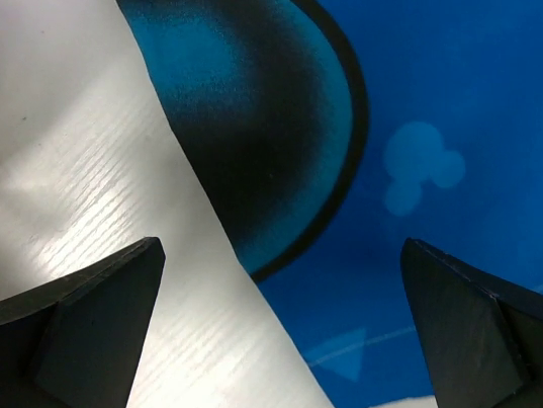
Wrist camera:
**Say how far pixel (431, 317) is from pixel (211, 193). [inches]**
Around 3.8 inches.

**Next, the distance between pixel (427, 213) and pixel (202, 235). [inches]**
Straight line: 4.0 inches.

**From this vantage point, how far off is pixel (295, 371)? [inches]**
About 8.0 inches from the camera.

